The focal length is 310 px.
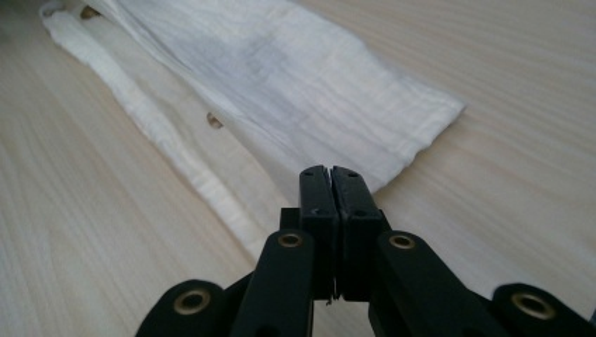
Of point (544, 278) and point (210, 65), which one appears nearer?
point (544, 278)

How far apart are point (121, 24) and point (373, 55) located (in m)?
0.198

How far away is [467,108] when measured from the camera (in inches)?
6.93

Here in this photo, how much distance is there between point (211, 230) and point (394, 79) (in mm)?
138

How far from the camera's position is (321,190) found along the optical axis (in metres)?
0.091

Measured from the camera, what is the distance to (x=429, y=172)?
0.157 metres

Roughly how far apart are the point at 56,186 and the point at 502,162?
243mm

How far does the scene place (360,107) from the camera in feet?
0.590

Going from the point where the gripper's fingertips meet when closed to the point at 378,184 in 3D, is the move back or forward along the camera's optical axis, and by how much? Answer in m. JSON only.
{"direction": "forward", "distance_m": 0.037}

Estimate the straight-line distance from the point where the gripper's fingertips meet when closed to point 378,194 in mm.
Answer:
49

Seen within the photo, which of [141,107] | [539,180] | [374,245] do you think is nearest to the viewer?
[374,245]

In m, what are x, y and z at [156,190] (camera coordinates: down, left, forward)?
(0.011, 0.076, 0.164)

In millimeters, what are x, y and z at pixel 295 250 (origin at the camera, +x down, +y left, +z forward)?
(18, 0, 68)

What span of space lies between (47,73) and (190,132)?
0.136 meters

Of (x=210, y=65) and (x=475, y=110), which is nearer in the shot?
(x=475, y=110)

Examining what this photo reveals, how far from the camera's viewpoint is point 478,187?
0.494 ft

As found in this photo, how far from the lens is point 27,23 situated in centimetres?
26.0

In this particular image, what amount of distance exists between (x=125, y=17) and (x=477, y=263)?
0.294 metres

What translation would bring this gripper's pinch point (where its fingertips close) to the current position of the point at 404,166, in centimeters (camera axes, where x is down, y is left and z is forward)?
(-1.0, -4.6, 4.4)

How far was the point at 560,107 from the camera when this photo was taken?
172mm

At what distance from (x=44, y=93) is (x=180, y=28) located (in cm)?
10.6

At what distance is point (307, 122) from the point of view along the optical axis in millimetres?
178

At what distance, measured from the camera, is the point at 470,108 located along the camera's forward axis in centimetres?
17.6

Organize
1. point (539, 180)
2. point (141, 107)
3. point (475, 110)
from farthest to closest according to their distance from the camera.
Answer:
point (141, 107) > point (475, 110) > point (539, 180)

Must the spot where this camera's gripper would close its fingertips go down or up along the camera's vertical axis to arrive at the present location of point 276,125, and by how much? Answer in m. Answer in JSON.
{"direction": "up", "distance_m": 0.034}

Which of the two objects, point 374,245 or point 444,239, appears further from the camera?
point 444,239

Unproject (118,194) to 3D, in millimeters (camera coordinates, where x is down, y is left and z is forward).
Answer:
(14, 97, 165)
